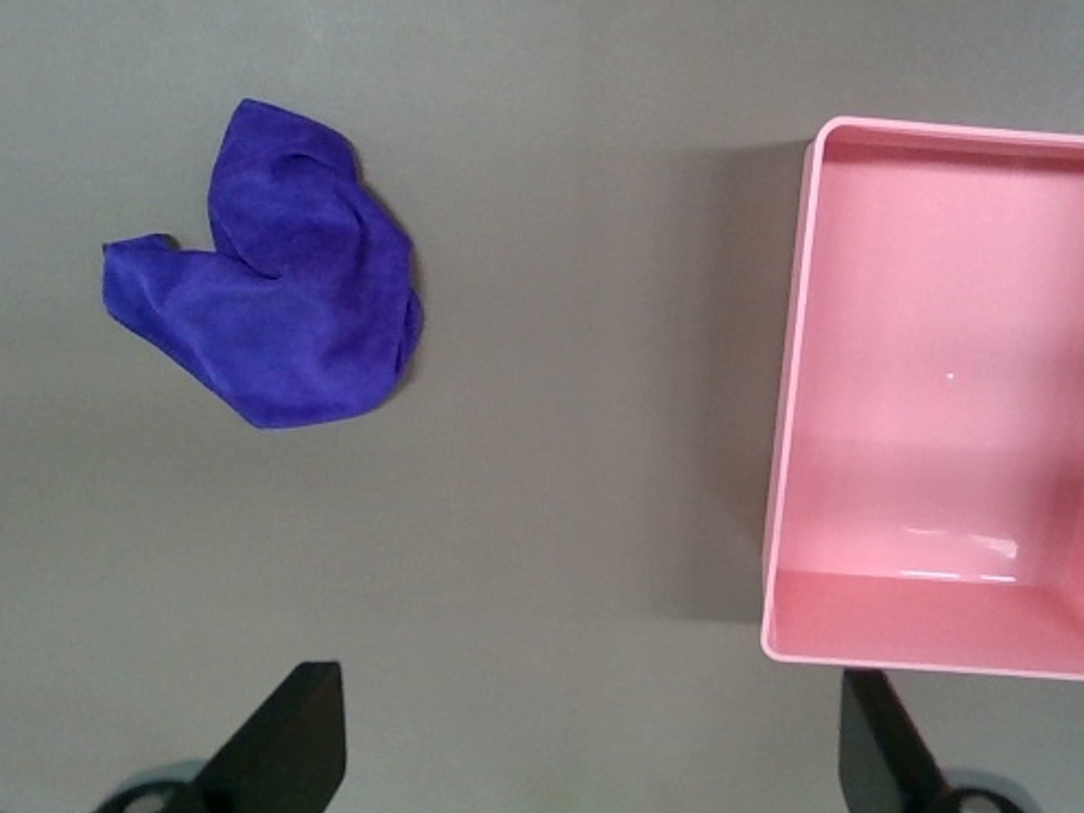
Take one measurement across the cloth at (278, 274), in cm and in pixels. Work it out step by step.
Physical span ≈ 16.0 cm
Endpoints: (208, 208), (396, 385)
Apparent span = sqrt((396 - 208)^2 + (385 - 208)^2) = 258 px
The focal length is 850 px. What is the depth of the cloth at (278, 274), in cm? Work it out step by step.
Depth = focal length * physical span / apparent span = 850 * 16.0 / 258 = 52.7 cm
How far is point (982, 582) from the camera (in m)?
0.609
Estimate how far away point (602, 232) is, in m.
0.551
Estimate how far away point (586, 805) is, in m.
0.675
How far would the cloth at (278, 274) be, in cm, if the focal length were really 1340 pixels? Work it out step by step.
Depth = focal length * physical span / apparent span = 1340 * 16.0 / 258 = 83.1 cm
